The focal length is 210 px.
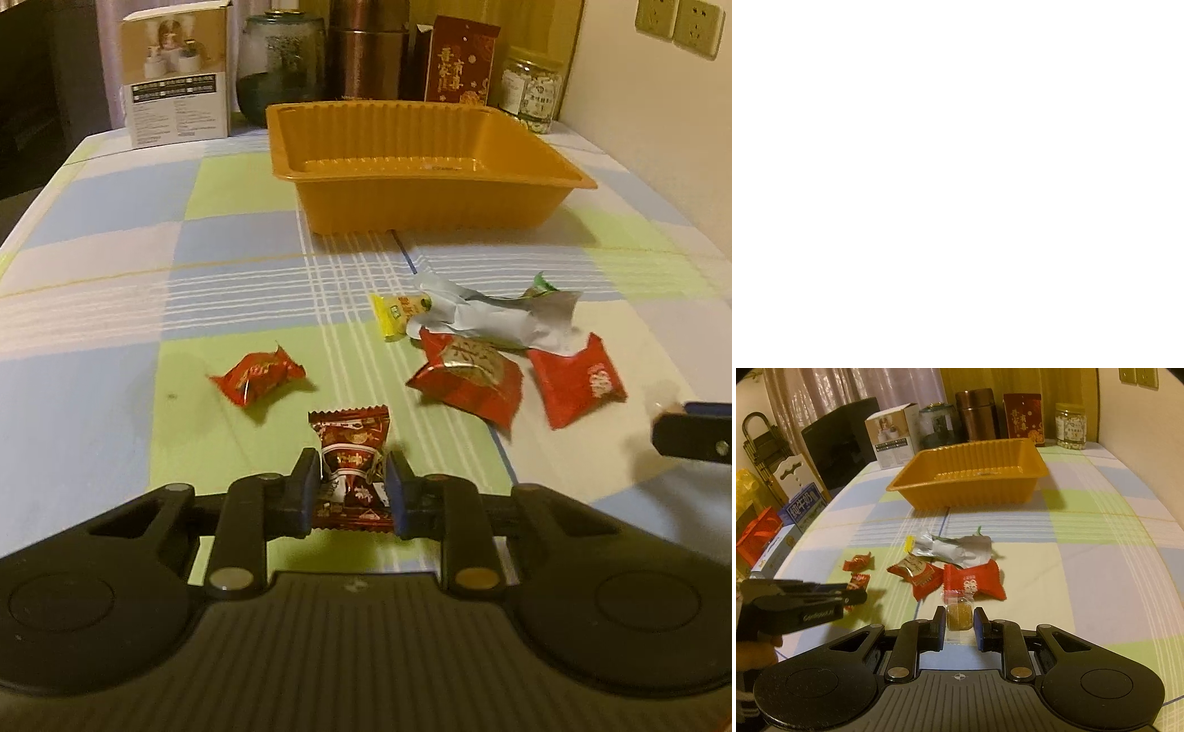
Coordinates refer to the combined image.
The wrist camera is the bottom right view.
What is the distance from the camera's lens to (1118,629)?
0.530 ft

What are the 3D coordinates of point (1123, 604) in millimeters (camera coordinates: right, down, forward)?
(182, 48, 178)

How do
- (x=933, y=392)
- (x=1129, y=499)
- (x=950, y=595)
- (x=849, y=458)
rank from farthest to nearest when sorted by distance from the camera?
(x=933, y=392) > (x=849, y=458) > (x=1129, y=499) > (x=950, y=595)

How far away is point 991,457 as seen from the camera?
0.433m

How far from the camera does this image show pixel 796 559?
14.01 inches

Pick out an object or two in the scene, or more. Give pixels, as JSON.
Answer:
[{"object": "clear-wrapped amber candy", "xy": [958, 614]}]

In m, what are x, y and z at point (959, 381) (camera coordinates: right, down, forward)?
(-0.004, -0.544, 0.460)

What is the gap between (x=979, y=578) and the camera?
0.708 ft

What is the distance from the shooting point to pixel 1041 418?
0.447 metres

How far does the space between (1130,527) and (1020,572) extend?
0.693ft

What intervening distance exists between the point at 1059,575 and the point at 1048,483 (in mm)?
234

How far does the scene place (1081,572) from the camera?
22.1 centimetres

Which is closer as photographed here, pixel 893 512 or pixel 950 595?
pixel 950 595

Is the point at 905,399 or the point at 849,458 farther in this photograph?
the point at 905,399

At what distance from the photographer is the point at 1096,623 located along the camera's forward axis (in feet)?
0.574

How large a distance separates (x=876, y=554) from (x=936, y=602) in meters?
0.143

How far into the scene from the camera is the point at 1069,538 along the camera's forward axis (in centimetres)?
26.0

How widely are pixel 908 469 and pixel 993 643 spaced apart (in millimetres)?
393
